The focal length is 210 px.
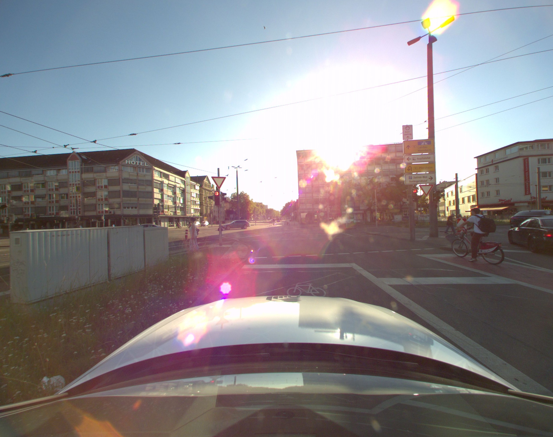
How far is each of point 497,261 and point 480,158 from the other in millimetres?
66084

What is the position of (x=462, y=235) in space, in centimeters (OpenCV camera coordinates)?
(653, 63, 742)

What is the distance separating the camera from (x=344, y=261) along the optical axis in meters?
7.05

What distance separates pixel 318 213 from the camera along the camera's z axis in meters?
53.4

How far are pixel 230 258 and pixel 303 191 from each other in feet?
163

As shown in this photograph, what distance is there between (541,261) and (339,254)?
6297 mm

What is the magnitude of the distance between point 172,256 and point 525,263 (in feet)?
35.0

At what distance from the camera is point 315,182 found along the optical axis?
5503 cm

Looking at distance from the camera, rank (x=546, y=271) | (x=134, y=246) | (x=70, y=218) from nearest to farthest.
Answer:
(x=134, y=246)
(x=546, y=271)
(x=70, y=218)

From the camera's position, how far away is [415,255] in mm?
7973

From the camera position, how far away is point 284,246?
11.2 m

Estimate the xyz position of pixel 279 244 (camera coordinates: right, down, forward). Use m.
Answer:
(-0.07, 1.56, 12.18)

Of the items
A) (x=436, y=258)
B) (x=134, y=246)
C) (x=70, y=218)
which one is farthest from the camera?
(x=70, y=218)

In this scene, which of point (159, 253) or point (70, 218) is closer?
point (159, 253)

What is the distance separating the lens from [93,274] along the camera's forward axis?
393 centimetres

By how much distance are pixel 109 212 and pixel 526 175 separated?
301 ft

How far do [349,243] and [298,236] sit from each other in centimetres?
624

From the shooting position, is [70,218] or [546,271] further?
[70,218]

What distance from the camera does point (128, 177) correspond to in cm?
5062

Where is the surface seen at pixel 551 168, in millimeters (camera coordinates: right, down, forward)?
(55594, -9849, 42405)

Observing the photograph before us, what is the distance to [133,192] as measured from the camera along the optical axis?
168 ft

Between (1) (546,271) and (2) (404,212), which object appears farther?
(2) (404,212)

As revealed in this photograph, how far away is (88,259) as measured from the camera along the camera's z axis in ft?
12.7
